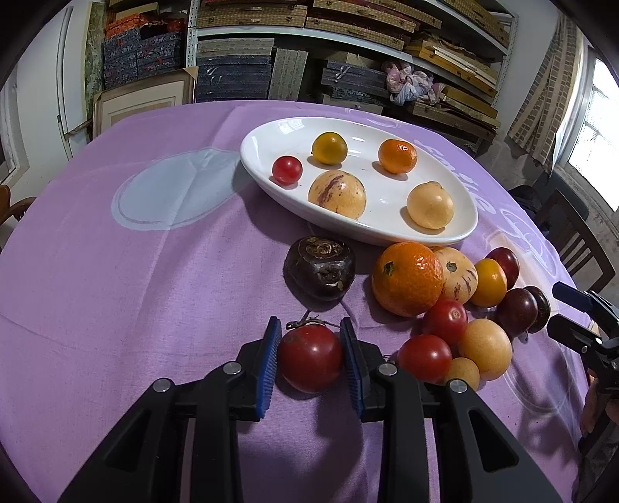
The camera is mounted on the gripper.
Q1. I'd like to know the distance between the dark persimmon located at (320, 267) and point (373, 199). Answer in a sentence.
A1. A string stretched from the dark persimmon located at (320, 267) to point (373, 199) would measure 12.0 centimetres.

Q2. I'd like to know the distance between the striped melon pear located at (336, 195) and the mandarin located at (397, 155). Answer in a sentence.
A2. A string stretched from the striped melon pear located at (336, 195) to the mandarin located at (397, 155) would measure 14.0 centimetres.

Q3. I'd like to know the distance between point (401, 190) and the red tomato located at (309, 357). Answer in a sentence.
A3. A string stretched from point (401, 190) to the red tomato located at (309, 357) would measure 21.8 centimetres.

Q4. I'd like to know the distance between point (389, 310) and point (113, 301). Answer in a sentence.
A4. A string stretched from point (389, 310) to point (113, 301) would measure 18.1 centimetres.

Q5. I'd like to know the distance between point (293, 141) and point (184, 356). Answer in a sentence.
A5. A string stretched from point (293, 141) to point (184, 356) would measure 25.8 centimetres.

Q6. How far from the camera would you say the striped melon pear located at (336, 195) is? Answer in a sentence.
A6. The striped melon pear located at (336, 195) is at a depth of 15.8 centimetres.

